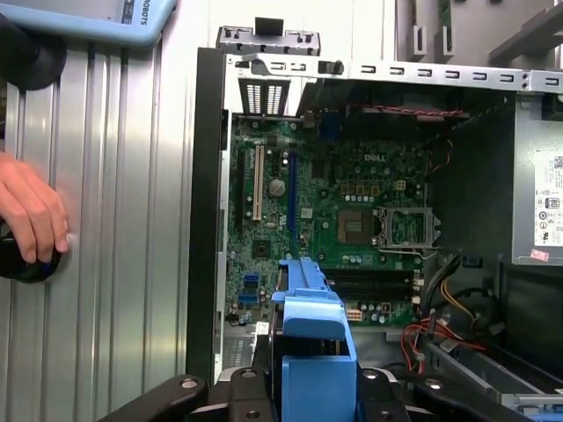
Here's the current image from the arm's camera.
When you look at this photo, can you tell me which of the two, the motherboard at [353, 211] or the blue carrier at [313, 338], is positioned farther away from the camera that took it?
a. the motherboard
b. the blue carrier
a. the motherboard
distance from camera to the point at [259, 210]?
a. 20.7 centimeters
b. 10.5 centimeters
c. 40.5 centimeters
d. 79.3 centimeters
c. 40.5 centimeters
i need the depth for the point at [471, 381]
a. 18.4 centimeters
b. 31.0 centimeters
c. 52.3 centimeters
b. 31.0 centimeters
Compute the norm of the vector from the motherboard at [353, 211] to the blue carrier at [313, 338].
a. 64.8 centimeters
b. 32.6 centimeters
c. 8.3 centimeters
d. 16.4 centimeters
b. 32.6 centimeters
